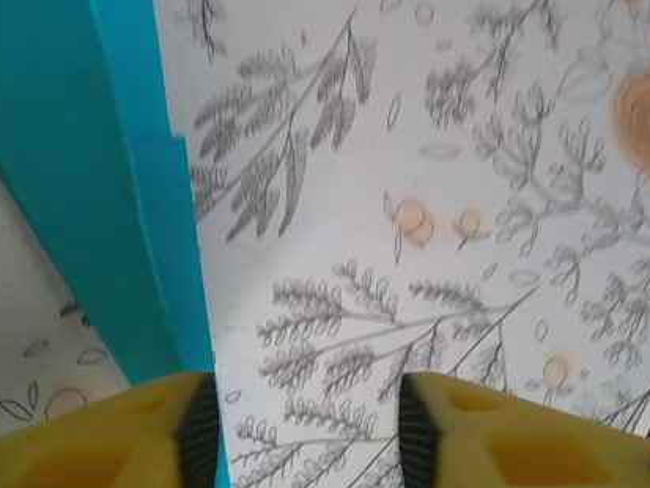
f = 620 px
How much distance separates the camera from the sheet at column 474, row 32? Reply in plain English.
191 mm from the camera.
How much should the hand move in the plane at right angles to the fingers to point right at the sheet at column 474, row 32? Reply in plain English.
Needs 53 mm right and 29 mm up to point at the sheet at column 474, row 32.
